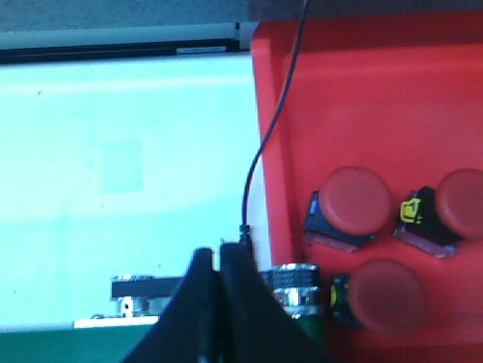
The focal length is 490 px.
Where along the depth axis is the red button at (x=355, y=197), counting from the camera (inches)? 10.1
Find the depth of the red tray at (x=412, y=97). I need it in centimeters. 35.8
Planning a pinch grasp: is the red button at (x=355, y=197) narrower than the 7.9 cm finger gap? Yes.
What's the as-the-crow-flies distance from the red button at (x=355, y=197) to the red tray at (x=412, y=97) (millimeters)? 138
